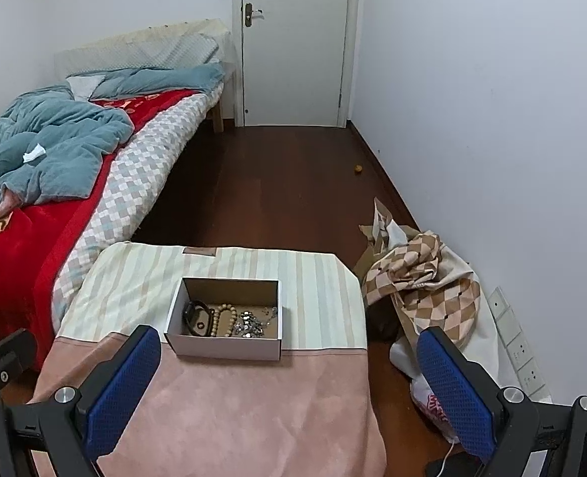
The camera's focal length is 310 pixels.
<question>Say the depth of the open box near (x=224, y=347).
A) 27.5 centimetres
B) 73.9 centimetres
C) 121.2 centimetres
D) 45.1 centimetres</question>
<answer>D</answer>
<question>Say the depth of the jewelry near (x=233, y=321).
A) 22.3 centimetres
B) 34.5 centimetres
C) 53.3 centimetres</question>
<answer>C</answer>
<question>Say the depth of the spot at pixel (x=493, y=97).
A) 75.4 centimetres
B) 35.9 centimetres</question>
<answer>A</answer>
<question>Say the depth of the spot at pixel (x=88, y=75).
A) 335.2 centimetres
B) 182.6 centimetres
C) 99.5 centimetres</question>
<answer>B</answer>
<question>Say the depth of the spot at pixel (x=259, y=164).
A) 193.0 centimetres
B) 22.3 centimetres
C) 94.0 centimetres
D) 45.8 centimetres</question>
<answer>A</answer>
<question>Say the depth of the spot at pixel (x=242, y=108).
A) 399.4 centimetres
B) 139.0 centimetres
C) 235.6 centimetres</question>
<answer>C</answer>
